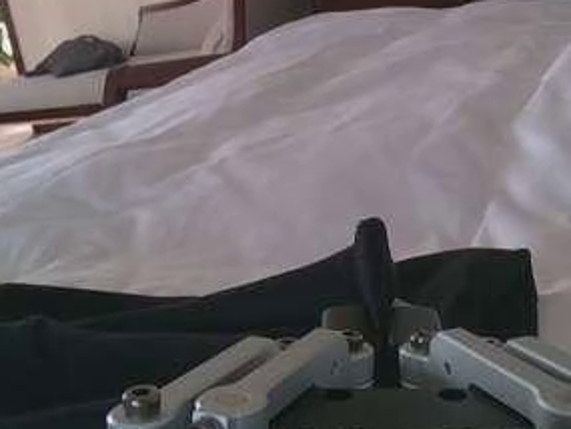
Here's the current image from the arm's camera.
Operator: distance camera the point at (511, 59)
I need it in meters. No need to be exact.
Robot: ~0.9 m.
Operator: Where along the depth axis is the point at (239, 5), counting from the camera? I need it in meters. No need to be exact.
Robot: ~3.1 m.
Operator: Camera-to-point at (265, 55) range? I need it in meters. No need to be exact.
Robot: ~1.3 m.
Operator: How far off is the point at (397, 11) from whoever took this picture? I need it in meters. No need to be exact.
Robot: ~1.6 m.
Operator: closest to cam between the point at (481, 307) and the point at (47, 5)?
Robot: The point at (481, 307).
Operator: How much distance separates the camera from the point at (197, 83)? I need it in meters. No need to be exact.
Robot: ~1.2 m.
